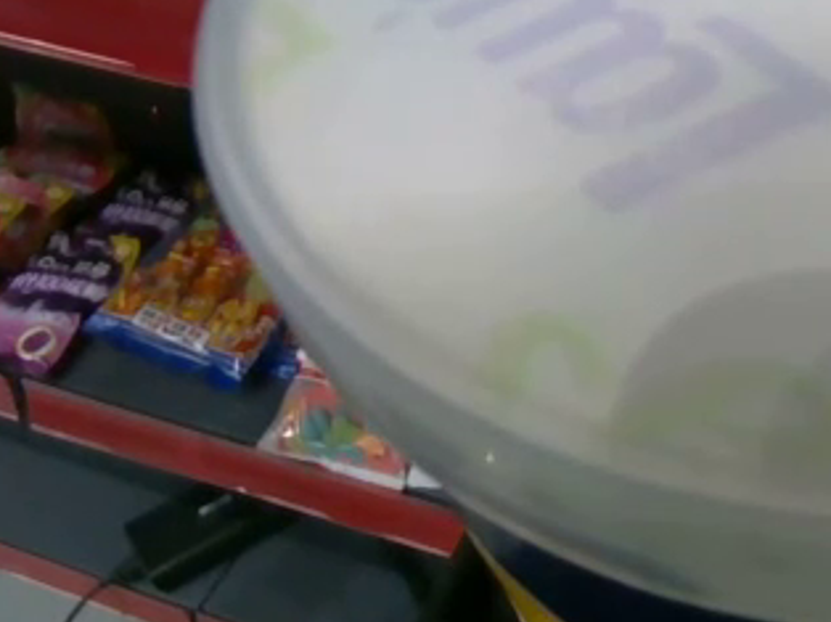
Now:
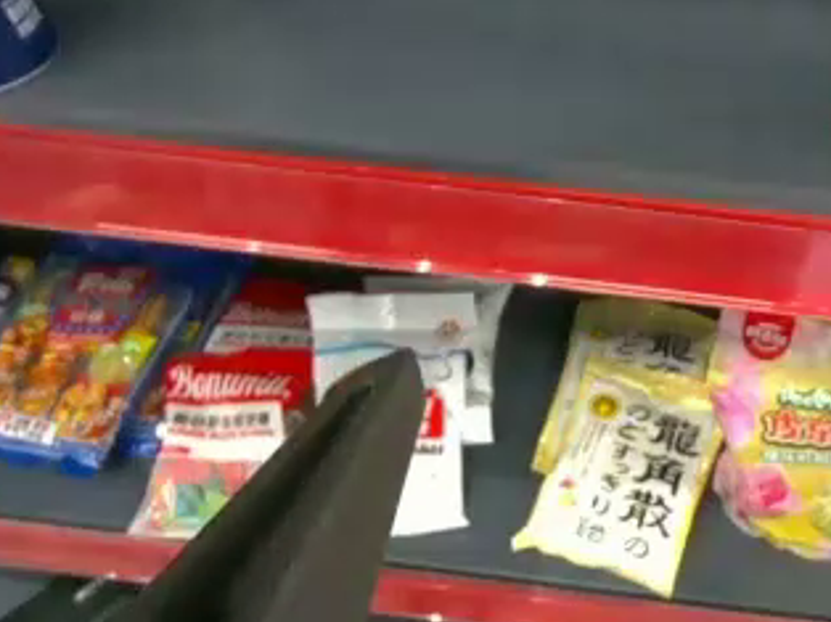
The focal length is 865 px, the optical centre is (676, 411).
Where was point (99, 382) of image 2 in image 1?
[252, 300]
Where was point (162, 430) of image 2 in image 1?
[303, 353]
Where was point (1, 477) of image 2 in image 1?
[153, 378]
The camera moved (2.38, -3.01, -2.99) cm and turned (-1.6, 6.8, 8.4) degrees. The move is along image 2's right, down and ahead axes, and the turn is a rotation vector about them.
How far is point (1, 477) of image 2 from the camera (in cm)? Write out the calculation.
In image 1: (153, 378)
Lens distortion: small
Without the rotation = (153, 378) rotated by (1.6, -6.8, -8.4) degrees = (0, 441)
Shift in y = 441 - 477 = -36 px
Pixels from centre = 441 - 411 = 30 px
Depth = (focal length * move down - pixels from centre * move ahead) / shift = (865 * (-3.01) - 30 * (-2.99)) / (-36) = (-2603.65 - (-89.7)) / (-36) = -2513.95 / (-36) = 69.8 cm
